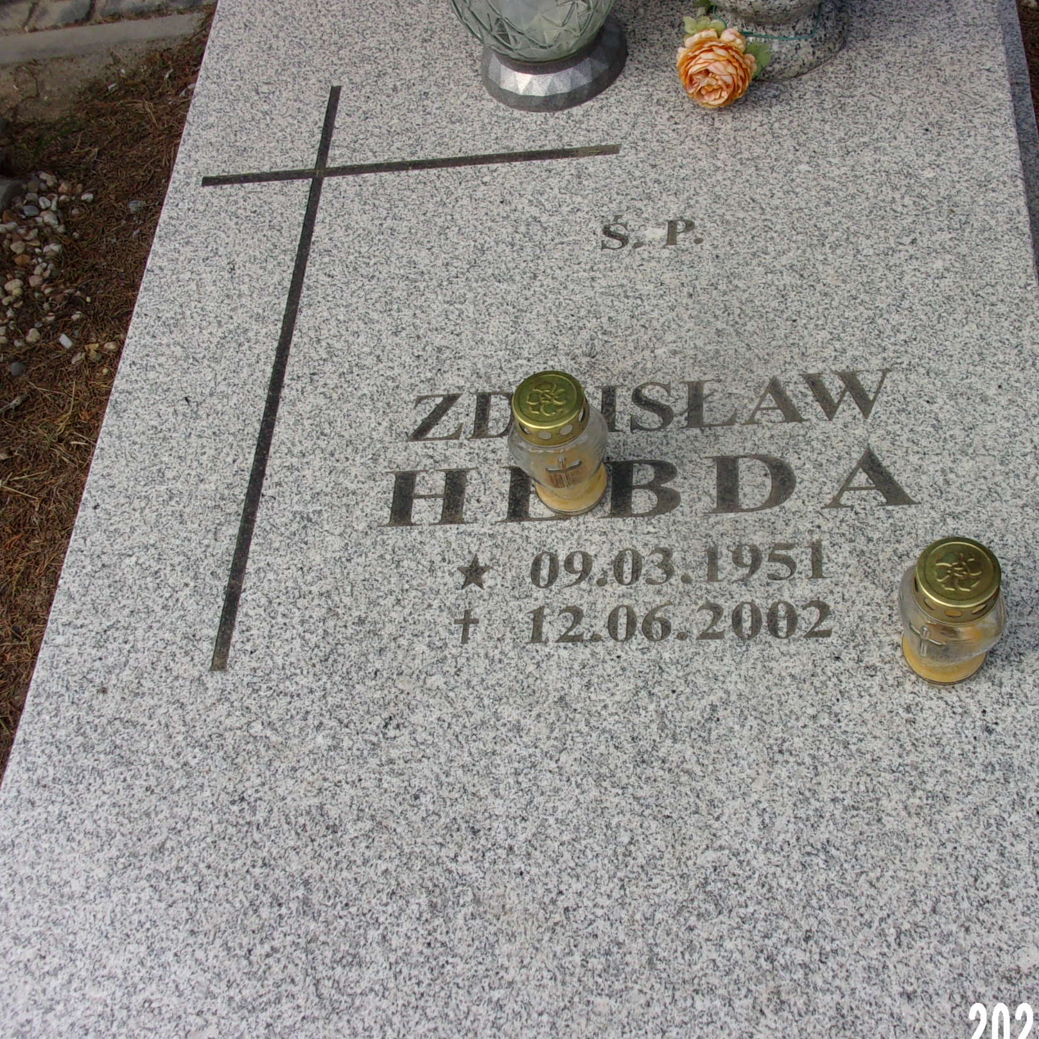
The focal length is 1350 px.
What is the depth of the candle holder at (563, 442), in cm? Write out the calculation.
Endpoints: (556, 370), (556, 511)
True size ≈ 11.5 cm
Apparent size = 511 - 370 = 141 px
Depth = focal length × true size / apparent size = 1350 × 11.5 / 141 = 110.1 cm
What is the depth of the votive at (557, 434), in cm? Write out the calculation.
Endpoints: (557, 371), (557, 512)
True size ≈ 11.5 cm
Apparent size = 512 - 371 = 141 px
Depth = focal length × true size / apparent size = 1350 × 11.5 / 141 = 110.1 cm
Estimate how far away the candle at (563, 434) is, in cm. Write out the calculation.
Endpoints: (556, 370), (557, 512)
True size ≈ 11.5 cm
Apparent size = √((557 - 556)² + (512 - 370)²) = 142 px
Depth = focal length × true size / apparent size = 1350 × 11.5 / 142 = 109.3 cm
